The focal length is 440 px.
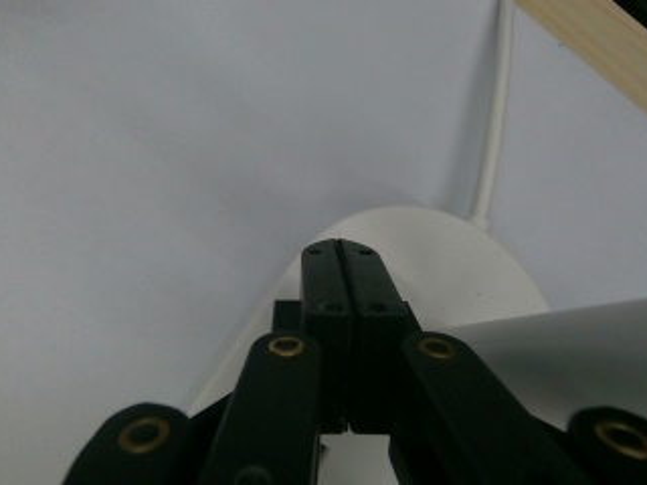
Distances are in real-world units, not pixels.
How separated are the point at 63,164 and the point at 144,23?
0.07 meters

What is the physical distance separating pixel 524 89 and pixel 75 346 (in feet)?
0.71

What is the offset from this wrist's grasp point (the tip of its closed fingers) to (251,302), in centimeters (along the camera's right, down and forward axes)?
(-2.4, 1.4, 3.4)

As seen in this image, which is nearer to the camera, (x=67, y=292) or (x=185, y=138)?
(x=67, y=292)

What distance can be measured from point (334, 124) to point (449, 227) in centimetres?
6.2

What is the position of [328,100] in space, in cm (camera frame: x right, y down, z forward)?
(0.2, -5.8, 17.8)

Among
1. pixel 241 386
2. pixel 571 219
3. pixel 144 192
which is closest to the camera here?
pixel 241 386

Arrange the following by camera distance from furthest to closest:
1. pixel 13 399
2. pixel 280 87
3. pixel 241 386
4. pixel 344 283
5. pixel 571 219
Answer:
pixel 571 219 → pixel 280 87 → pixel 13 399 → pixel 344 283 → pixel 241 386

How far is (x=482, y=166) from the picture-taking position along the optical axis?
18.3cm

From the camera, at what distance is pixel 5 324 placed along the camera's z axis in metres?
0.12

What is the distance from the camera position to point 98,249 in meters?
0.14

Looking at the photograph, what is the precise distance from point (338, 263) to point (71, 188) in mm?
98

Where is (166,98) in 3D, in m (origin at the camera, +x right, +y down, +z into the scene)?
(-0.057, -0.053, 0.157)

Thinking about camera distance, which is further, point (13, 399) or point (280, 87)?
point (280, 87)

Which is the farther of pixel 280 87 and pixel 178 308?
pixel 280 87

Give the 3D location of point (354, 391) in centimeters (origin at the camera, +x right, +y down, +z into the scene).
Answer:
(0.5, 2.6, 7.8)

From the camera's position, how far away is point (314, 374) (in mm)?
64

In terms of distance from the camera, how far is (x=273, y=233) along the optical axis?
155mm

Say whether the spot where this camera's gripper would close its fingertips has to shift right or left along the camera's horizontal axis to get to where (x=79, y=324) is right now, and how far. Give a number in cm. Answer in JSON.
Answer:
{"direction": "left", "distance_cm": 7.4}

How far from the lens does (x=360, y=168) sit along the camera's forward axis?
17.4cm

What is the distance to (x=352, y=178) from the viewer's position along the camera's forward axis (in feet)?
0.56

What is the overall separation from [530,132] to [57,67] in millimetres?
197

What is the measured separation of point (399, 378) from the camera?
0.237ft

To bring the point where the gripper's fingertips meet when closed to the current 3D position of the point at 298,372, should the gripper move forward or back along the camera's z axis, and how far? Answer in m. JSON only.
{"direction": "back", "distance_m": 0.048}

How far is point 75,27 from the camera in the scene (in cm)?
15.3

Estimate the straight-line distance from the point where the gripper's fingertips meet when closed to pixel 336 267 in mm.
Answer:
18

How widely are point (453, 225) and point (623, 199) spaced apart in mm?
115
